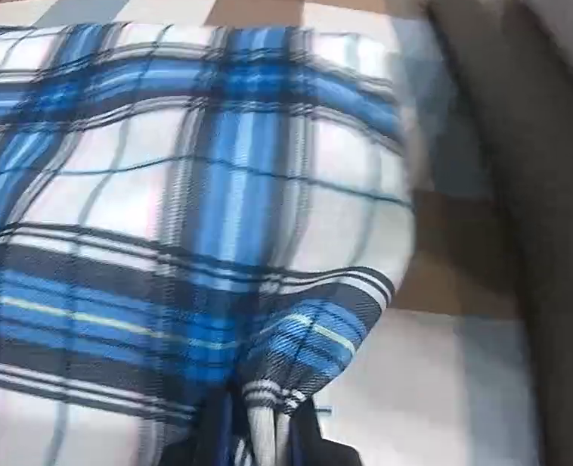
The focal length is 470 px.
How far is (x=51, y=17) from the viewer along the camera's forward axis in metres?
0.272

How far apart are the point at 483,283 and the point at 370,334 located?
49mm

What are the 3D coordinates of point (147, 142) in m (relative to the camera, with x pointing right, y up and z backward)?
(-0.045, 0.030, -0.146)

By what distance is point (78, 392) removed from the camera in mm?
105

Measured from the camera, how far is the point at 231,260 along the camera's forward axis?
0.126 m

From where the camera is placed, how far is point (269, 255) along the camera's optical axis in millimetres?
127

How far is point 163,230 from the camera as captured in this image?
0.127 meters

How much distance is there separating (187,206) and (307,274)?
40mm

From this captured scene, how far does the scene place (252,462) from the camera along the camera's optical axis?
9.5 cm

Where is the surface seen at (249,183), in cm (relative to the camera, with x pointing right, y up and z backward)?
(-1.1, 1.5, -13.8)

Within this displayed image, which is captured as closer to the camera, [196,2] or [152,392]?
[152,392]

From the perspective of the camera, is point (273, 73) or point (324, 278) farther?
point (273, 73)

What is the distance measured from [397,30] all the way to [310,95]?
0.497 feet

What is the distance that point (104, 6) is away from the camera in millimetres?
280

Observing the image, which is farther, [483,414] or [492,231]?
[492,231]

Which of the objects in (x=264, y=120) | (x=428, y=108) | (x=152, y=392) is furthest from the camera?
(x=428, y=108)

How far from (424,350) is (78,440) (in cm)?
10.3

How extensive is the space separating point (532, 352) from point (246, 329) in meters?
0.096

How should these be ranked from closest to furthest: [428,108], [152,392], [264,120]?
[152,392] → [264,120] → [428,108]

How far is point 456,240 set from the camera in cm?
16.4

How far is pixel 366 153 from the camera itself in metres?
0.150

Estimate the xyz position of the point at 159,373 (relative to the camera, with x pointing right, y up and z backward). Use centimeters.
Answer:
(-3.2, -3.5, -11.1)

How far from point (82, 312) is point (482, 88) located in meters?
0.198
